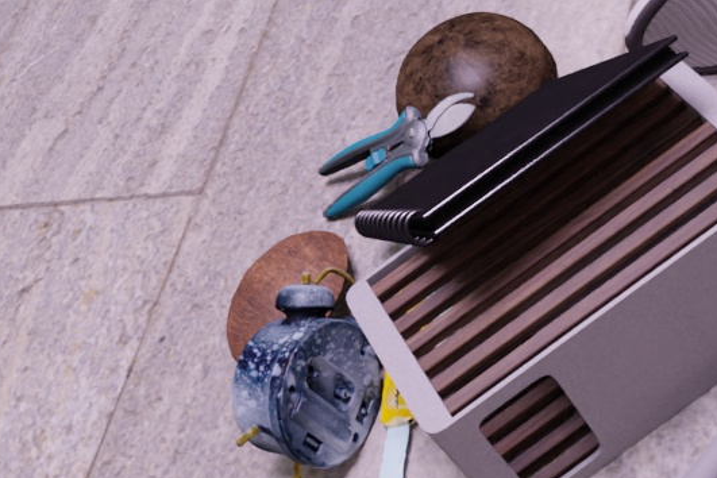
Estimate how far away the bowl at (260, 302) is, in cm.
83.8
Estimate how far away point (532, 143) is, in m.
0.72
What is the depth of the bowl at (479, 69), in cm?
88.8
